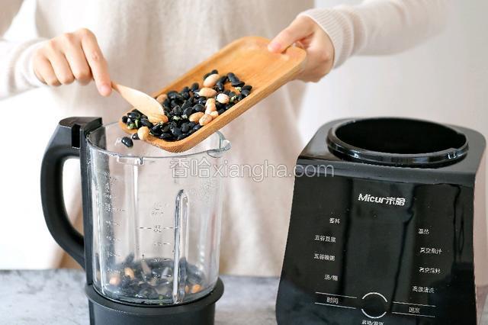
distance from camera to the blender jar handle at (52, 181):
1.084 meters
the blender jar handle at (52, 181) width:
0.043 meters
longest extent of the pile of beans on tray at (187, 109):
0.147 meters
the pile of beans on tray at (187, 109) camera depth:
1.122 meters
